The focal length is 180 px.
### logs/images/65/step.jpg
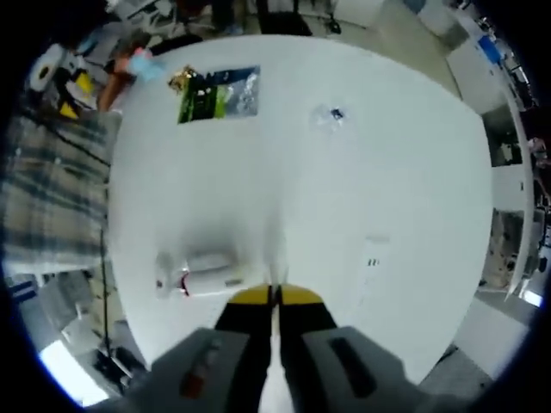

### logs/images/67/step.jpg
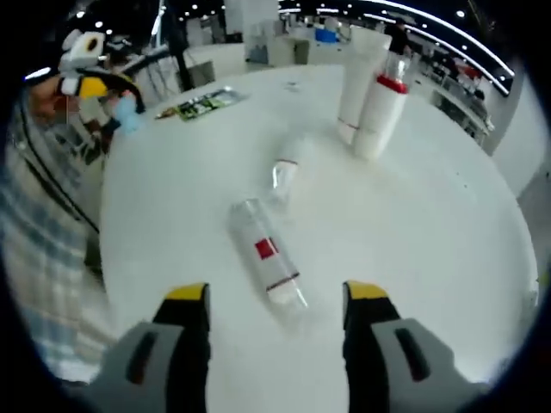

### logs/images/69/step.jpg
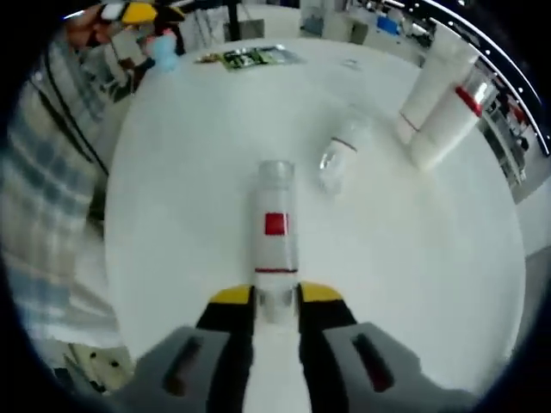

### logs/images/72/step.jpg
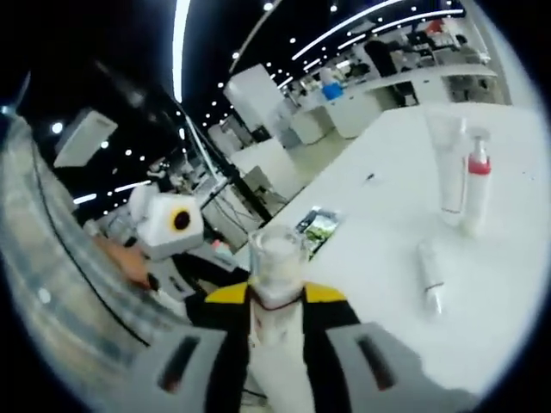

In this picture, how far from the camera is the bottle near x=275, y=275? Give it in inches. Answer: 3.7 inches
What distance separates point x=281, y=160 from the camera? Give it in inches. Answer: 80.8 inches
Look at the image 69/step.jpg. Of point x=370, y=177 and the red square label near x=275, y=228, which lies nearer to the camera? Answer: the red square label near x=275, y=228
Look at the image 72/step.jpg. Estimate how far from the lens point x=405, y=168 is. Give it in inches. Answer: 14.9 inches
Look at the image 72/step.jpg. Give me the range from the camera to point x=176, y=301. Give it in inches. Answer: 4.9 inches
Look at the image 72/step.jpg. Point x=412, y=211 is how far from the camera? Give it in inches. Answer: 10.9 inches
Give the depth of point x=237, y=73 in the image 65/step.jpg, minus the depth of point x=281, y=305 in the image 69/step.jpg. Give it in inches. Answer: 7.0 inches
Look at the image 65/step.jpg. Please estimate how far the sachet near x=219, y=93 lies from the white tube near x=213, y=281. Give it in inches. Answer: 13.0 inches
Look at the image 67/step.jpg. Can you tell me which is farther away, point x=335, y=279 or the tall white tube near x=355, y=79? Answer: the tall white tube near x=355, y=79
